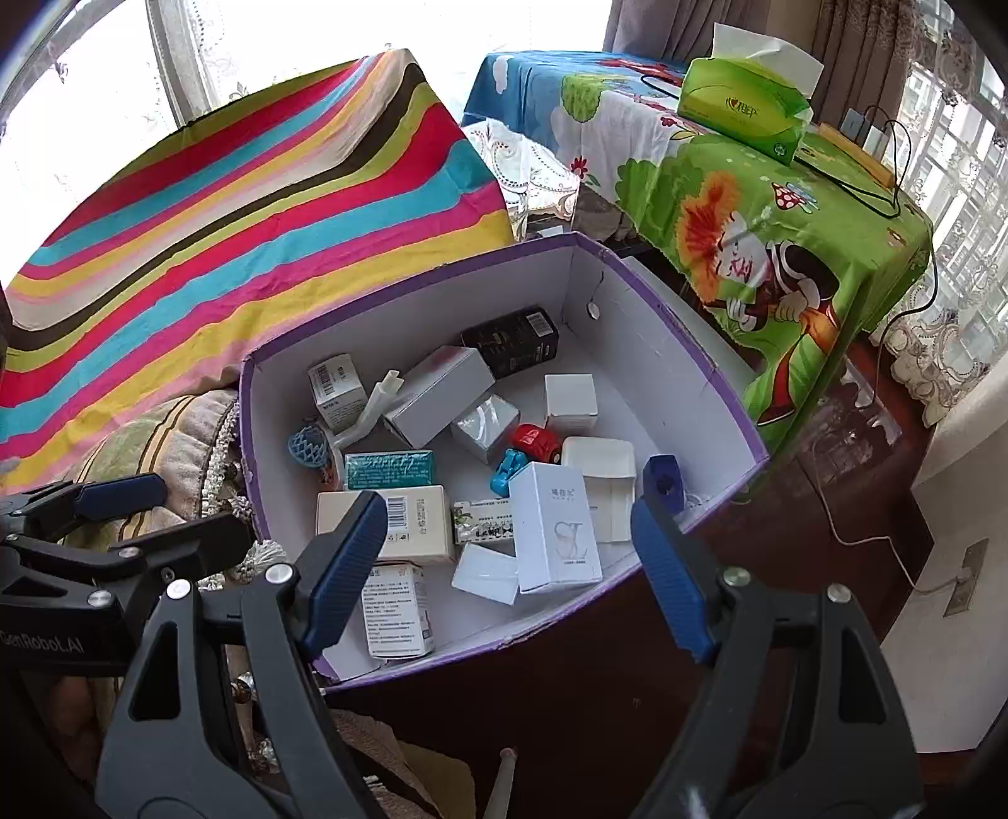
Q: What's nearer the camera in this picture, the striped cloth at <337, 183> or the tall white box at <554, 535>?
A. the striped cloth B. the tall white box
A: B
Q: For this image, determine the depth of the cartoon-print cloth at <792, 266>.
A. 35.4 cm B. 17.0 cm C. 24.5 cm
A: C
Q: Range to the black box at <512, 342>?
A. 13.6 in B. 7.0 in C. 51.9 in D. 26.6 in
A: A
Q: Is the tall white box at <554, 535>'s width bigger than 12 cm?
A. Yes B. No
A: B
